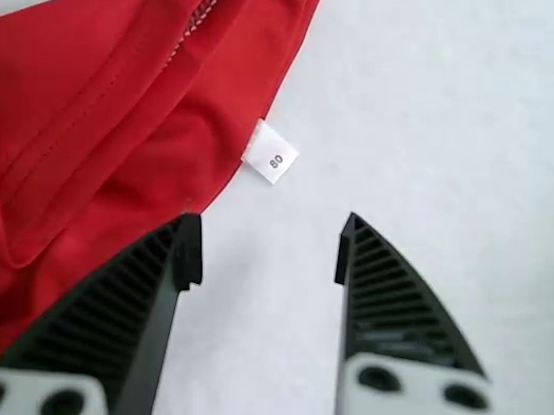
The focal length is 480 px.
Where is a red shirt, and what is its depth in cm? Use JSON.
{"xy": [77, 118], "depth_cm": 15.0}
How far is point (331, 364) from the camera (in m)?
0.175
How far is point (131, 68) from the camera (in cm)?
14.7
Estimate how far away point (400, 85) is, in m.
0.155
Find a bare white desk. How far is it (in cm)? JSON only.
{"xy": [435, 65], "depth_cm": 15.3}
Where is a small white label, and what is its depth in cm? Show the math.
Position in the image: (269, 154)
Edges: (250, 139), (288, 168)
Size in pixels = √((288 − 250)² + (168 − 139)²) = 48 px
True size ≈ 1.6 cm
Distance = focal length × true size / size in pixels = 480 × 1.6 / 48 = 16.0 cm
